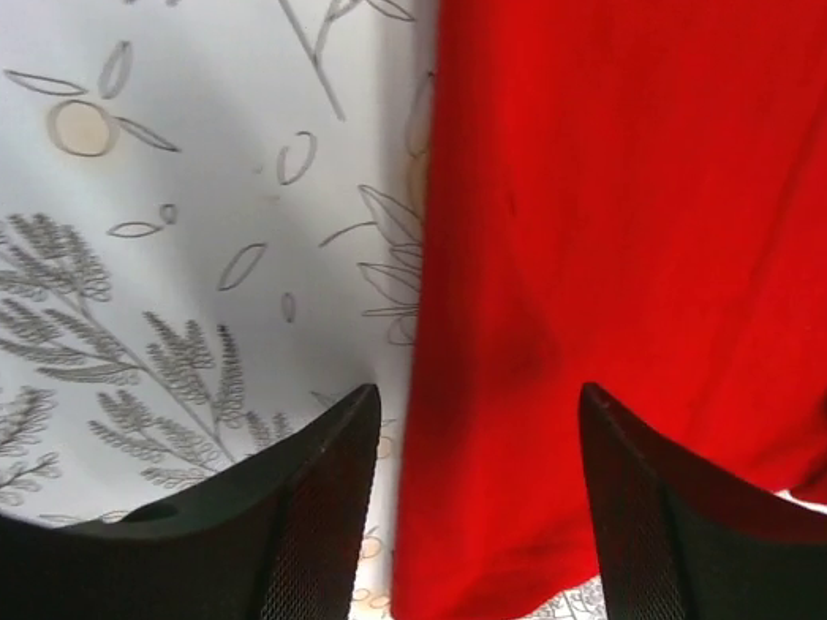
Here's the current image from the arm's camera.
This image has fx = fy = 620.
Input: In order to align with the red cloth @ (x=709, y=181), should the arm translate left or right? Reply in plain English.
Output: The red cloth @ (x=709, y=181) is positioned to the gripper's right.
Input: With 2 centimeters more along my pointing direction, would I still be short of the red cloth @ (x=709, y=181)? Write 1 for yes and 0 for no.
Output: 1
